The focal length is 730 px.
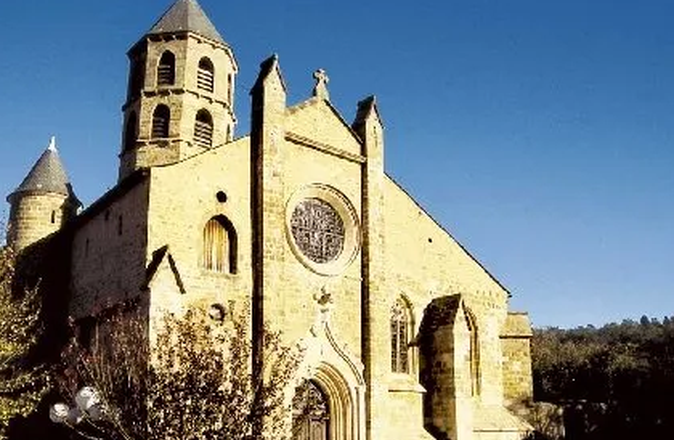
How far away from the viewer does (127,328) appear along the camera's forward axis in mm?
17666

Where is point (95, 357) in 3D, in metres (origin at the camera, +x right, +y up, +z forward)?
(-4.76, -2.70, 14.14)

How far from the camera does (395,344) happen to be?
2529cm

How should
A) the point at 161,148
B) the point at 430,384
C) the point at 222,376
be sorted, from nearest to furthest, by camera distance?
1. the point at 222,376
2. the point at 430,384
3. the point at 161,148

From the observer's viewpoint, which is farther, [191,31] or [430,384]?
[191,31]

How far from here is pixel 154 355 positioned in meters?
16.6

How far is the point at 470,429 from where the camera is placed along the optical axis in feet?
81.0

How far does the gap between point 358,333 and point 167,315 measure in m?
7.69

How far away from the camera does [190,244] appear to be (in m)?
20.6

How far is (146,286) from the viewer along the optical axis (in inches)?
743

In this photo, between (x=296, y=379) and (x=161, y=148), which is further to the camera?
(x=161, y=148)

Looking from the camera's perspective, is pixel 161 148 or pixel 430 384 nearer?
pixel 430 384

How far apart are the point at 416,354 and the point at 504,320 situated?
4.77 meters

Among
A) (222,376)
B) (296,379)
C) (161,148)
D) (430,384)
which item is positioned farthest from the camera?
(161,148)

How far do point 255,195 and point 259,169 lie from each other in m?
0.80

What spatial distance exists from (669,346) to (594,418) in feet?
63.7

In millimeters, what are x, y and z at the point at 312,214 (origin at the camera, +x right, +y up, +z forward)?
(-824, 180, 24039)

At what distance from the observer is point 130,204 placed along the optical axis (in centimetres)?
2122

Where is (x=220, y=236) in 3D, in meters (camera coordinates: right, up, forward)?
(-3.46, -0.50, 21.57)

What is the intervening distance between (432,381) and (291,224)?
7504 millimetres

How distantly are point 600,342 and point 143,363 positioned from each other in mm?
64315

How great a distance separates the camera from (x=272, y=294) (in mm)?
21265

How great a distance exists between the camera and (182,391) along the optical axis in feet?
42.8
